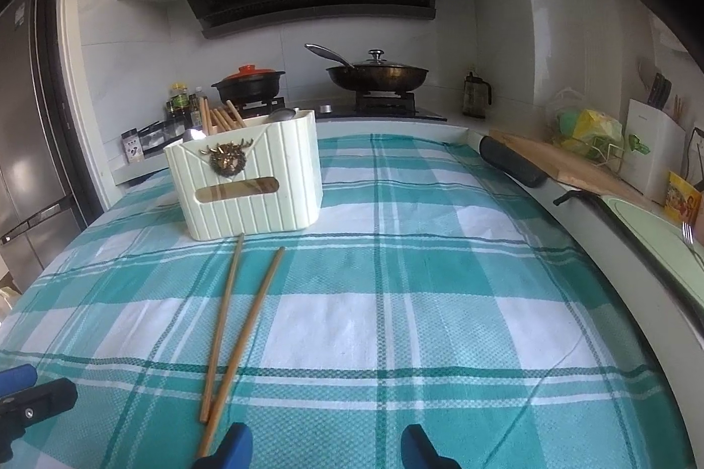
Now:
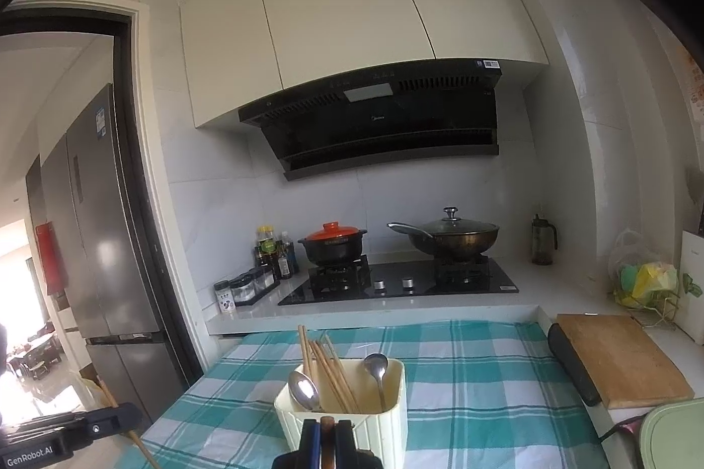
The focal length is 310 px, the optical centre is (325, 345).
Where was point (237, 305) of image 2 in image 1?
[145, 152]
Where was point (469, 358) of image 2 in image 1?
[391, 156]
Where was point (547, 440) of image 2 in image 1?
[490, 207]
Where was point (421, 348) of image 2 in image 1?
[338, 151]
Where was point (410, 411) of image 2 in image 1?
[326, 184]
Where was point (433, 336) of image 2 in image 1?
[352, 144]
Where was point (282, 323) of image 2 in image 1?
hidden
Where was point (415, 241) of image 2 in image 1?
[336, 76]
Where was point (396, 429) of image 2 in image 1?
[304, 149]
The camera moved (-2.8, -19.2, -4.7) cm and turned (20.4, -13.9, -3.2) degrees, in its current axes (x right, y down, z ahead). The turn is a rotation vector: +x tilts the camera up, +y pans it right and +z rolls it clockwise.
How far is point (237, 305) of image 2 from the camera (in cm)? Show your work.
Match in image 1: (145, 152)
Lens distortion: too large to triangulate
Depth: about 108.5 cm
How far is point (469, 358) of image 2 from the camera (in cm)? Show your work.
Match in image 1: (391, 156)
Lens distortion: too large to triangulate
Depth: about 61.4 cm
